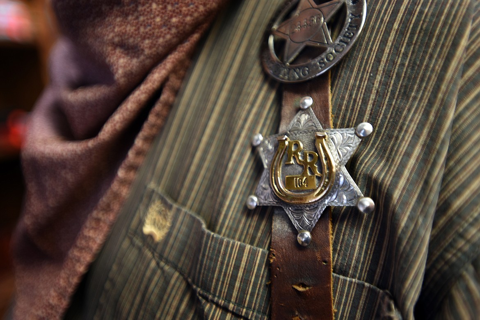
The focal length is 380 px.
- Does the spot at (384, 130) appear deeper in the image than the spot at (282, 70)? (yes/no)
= No
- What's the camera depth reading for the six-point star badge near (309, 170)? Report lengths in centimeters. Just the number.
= 18.2
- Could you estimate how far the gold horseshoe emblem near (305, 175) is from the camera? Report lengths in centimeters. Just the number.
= 18.2
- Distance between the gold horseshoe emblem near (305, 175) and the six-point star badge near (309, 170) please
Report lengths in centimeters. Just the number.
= 0.3
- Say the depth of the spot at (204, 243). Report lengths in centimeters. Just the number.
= 20.7
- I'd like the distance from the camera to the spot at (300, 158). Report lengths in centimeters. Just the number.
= 18.7
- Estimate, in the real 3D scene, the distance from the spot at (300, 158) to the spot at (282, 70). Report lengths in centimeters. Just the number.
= 5.4
